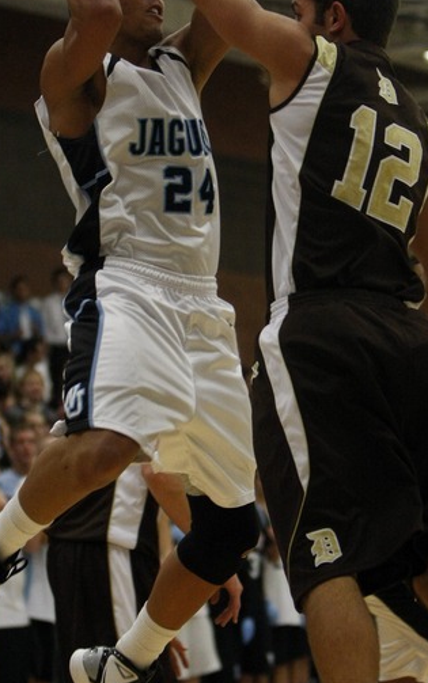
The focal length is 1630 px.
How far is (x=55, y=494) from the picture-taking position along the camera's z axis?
4.50 metres

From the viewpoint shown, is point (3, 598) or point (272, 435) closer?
point (272, 435)

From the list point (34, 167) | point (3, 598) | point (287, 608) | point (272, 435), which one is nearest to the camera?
point (272, 435)

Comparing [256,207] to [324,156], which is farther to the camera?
[256,207]

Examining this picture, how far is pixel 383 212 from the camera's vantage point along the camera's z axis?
4247 mm

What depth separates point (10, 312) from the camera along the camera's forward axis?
1540 cm

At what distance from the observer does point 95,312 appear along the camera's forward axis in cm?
458

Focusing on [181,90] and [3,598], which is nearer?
[181,90]

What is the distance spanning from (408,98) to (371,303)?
2.09ft

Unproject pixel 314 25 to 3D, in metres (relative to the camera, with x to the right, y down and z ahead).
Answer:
(0.28, -0.87, 4.50)

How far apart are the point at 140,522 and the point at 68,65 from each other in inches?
75.4

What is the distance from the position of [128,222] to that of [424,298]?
881 millimetres

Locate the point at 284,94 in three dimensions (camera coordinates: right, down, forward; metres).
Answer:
(0.18, -0.64, 4.26)

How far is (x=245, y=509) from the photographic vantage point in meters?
4.94

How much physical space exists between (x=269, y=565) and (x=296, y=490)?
24.4 feet

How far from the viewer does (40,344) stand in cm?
1426

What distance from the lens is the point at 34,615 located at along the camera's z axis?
9.90 metres

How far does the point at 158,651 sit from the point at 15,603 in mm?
4836

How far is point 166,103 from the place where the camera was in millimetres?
4829

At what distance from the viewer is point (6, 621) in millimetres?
9528

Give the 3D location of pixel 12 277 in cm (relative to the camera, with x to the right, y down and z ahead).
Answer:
(-214, -68, 1746)

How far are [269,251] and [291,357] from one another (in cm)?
34

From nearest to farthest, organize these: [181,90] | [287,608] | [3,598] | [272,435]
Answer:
[272,435] → [181,90] → [3,598] → [287,608]
